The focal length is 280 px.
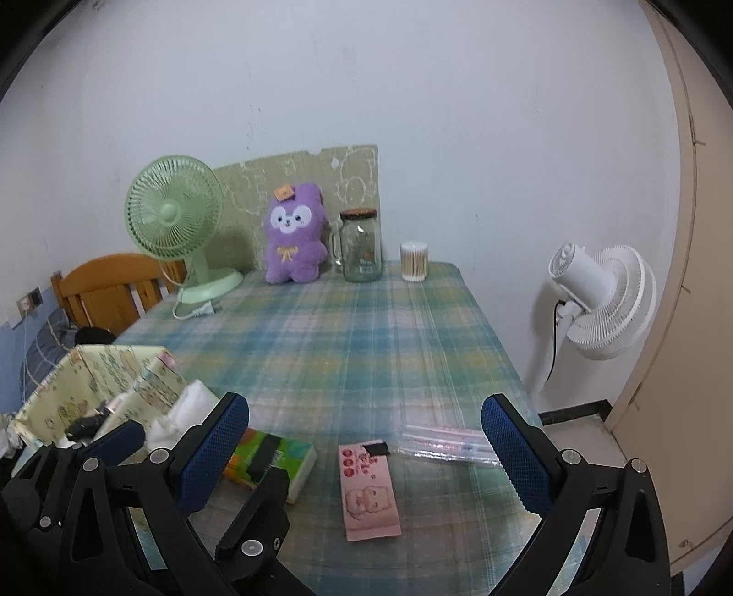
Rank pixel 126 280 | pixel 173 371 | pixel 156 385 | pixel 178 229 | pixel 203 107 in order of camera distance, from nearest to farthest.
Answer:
pixel 156 385 → pixel 173 371 → pixel 178 229 → pixel 203 107 → pixel 126 280

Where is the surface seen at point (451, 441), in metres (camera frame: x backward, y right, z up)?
(-0.222, 0.076, -0.110)

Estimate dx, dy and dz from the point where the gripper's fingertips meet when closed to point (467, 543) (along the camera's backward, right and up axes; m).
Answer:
(-0.016, 0.073, -0.129)

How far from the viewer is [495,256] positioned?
25.19 inches

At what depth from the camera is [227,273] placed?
24.44 inches

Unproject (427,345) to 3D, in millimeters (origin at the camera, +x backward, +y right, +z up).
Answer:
(-367, 83, -41)

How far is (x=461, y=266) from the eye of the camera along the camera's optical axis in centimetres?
65.9

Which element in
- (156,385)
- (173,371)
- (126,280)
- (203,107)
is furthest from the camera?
(126,280)

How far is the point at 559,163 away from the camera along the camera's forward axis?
1.660ft

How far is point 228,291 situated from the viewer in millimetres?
582

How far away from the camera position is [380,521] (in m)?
0.164

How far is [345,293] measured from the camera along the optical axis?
0.523m

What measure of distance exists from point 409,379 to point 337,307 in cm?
21.0

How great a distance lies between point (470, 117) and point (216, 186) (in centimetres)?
55.8

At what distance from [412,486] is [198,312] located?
18.88 inches

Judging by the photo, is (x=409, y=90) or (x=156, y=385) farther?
(x=409, y=90)

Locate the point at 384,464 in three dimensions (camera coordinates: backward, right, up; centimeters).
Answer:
(-21.0, 1.6, -12.3)

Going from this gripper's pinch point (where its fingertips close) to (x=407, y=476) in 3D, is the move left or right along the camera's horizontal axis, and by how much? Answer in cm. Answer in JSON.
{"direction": "right", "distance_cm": 3.5}

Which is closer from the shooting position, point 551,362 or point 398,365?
point 398,365

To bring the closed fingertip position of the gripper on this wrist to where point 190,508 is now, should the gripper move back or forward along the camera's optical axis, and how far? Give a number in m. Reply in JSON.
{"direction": "back", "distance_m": 0.074}

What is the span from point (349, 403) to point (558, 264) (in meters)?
0.528

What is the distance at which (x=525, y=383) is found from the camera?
83.0 cm

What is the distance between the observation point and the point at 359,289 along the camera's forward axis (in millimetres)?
538

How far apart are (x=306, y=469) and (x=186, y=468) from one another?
0.161 m

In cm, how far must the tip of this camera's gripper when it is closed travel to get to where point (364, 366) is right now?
21.1

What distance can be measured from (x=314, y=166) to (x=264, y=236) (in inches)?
8.32

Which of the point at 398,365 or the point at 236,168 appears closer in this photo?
the point at 398,365
